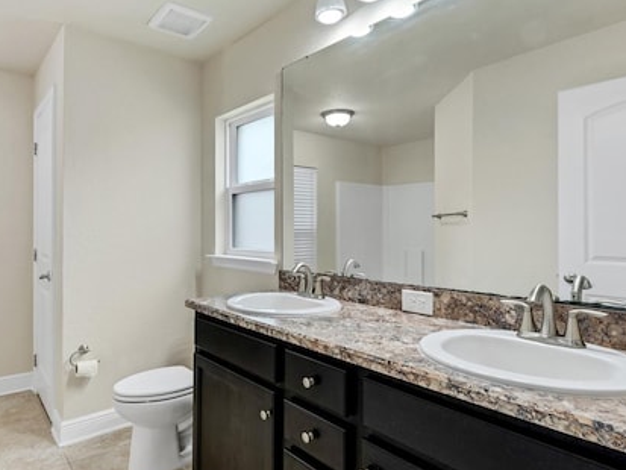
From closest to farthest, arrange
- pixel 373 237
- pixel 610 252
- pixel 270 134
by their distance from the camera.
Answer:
pixel 610 252 → pixel 373 237 → pixel 270 134

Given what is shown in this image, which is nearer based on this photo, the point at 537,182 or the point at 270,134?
the point at 537,182

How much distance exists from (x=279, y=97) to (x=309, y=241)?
0.80m

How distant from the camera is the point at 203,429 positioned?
179 cm

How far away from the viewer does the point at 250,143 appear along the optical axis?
264 cm

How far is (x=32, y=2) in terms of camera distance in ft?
6.37

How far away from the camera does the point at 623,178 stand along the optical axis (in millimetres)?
1268

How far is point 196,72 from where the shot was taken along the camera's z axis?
2.83 meters

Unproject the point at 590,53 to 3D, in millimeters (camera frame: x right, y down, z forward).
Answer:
(792, -530, 1319)

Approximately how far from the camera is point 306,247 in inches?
84.9

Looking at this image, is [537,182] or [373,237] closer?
[537,182]

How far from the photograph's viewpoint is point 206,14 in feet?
7.23

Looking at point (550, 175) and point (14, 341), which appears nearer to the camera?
point (550, 175)

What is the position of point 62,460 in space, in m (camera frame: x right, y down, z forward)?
(-1.32, 1.18, 2.06)

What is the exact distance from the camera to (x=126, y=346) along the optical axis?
2.49 metres

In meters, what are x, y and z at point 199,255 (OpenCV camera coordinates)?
(-0.82, 0.14, 2.88)

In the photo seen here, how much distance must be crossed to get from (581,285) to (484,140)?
553 mm

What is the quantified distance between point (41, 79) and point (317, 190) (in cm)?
215

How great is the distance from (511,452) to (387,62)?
1.46 metres

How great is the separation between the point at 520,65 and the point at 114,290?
2310 mm

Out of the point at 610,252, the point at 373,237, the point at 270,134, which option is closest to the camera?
the point at 610,252

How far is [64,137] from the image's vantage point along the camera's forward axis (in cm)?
220

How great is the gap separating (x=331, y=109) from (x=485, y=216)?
2.88 ft
